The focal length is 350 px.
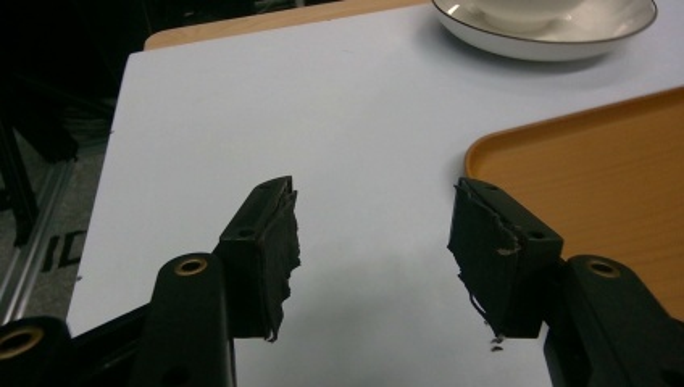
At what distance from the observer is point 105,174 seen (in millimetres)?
232

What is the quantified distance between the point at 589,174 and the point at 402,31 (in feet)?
0.731

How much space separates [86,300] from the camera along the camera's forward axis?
0.564ft

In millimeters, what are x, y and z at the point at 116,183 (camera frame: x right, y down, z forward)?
(-146, -7, 226)

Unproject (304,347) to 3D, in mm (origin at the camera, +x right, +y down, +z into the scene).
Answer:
(-17, 67, 152)

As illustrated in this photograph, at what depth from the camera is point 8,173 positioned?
3.485 feet

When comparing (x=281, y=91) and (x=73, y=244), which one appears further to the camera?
(x=73, y=244)

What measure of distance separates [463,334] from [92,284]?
183mm

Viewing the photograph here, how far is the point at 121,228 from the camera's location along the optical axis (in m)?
0.201

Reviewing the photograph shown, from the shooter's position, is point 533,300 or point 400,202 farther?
point 400,202

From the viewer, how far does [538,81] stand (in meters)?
0.279

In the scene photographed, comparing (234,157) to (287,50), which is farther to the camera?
(287,50)

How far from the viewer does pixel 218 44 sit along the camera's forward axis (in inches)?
13.70

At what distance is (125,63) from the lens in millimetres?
1242

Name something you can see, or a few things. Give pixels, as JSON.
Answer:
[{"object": "saucer", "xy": [555, 37]}]

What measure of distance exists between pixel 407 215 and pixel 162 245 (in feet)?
0.448

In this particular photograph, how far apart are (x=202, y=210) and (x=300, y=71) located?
0.160 metres

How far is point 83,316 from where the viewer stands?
166mm
